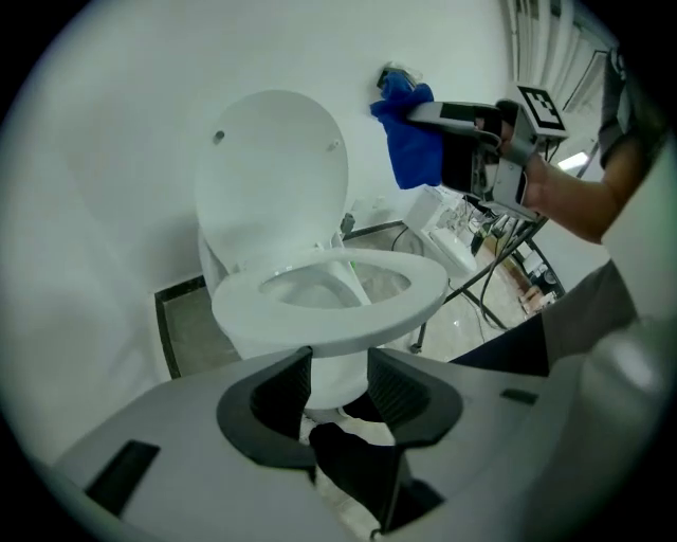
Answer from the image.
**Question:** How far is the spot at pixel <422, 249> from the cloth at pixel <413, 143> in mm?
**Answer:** 1177

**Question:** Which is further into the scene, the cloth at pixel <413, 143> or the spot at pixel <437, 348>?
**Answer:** spot at pixel <437, 348>

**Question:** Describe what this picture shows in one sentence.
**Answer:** A wide-angle view over a gripper's black jaws shows a white toilet with its lid raised against a white wall, while a person at the right holds another gripper that is gripping a blue cloth.

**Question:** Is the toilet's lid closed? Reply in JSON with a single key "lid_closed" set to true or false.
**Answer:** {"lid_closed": false}

